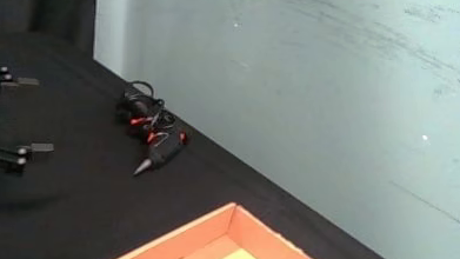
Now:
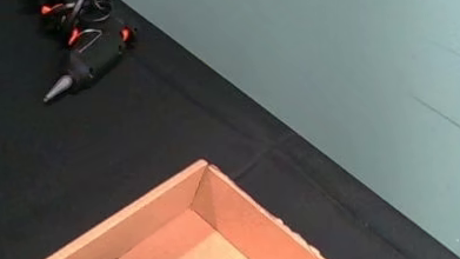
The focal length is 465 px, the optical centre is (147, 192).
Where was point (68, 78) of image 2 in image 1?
[149, 160]
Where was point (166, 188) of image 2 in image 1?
[212, 216]
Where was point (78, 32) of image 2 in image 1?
[153, 134]
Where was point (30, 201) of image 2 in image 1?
[130, 227]
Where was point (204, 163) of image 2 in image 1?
[233, 204]
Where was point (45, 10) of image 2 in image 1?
[133, 121]
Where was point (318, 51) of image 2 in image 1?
[319, 151]
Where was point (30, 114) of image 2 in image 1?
[126, 181]
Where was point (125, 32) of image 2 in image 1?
[182, 135]
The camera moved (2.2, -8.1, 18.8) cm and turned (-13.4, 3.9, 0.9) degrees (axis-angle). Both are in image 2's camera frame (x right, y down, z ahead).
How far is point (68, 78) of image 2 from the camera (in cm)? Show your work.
In image 1: (149, 160)
Lens distortion: small
With the camera's turn undone = (149, 160) rotated by (13.4, -3.9, -0.9) degrees = (115, 47)
Shift in x = 115 − 68 = 47 px
Pixels from centre = 115 − 147 = -32 px
Depth = (focal length × move right − pixels from centre × move ahead) ÷ shift = (465 × 2.2 − (-32) × 18.8) ÷ 47 = (1023 − (-601.6)) ÷ 47 = 1624.6 ÷ 47 = 34.6 cm
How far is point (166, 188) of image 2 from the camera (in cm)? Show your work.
In image 1: (212, 216)
Lens distortion: small
With the camera's turn undone = (212, 216) rotated by (13.4, -3.9, -0.9) degrees = (180, 106)
Shift in y = 106 − 188 = -82 px
Pixels from centre = 106 − 192 = -86 px
Depth = (focal length × move down − pixels from centre × move ahead) ÷ shift = (465 × (-8.1) − (-86) × 18.8) ÷ (-82) = (-3766.5 − (-1616.8)) ÷ (-82) = -2149.7 ÷ (-82) = 26.2 cm
